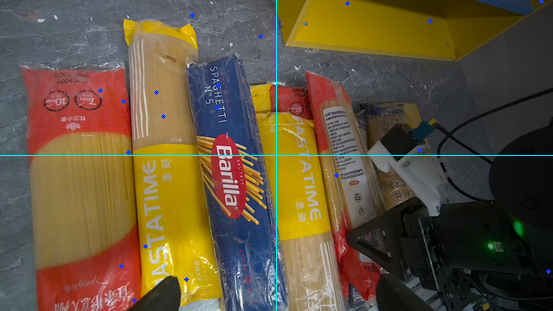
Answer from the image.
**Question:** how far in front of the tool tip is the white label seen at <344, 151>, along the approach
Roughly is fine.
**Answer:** 18 centimetres more.

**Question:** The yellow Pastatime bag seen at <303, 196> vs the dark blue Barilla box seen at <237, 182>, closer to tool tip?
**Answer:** It's the dark blue Barilla box.

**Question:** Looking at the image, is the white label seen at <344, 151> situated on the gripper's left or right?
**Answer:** Right, judging by the image.

